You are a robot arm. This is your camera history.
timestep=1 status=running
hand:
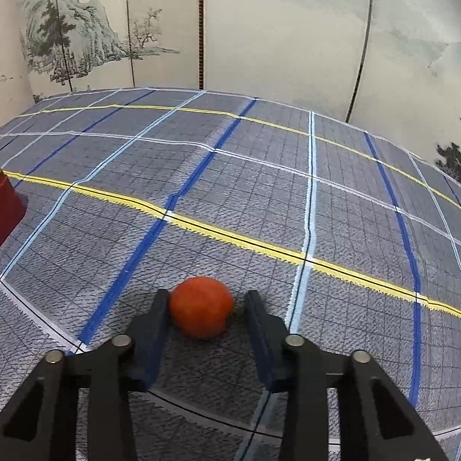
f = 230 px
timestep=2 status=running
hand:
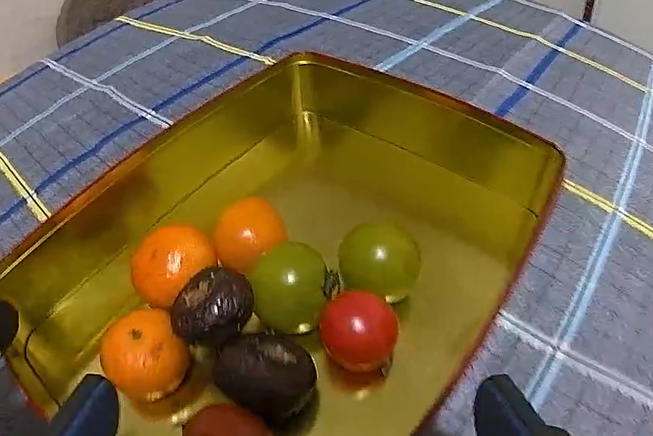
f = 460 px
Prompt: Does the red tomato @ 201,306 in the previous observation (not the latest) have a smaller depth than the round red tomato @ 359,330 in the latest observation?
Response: Yes

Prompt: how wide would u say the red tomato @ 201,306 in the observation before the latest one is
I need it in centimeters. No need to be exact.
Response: 3 cm

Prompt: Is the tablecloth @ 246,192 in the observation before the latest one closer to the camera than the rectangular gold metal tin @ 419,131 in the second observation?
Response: Yes

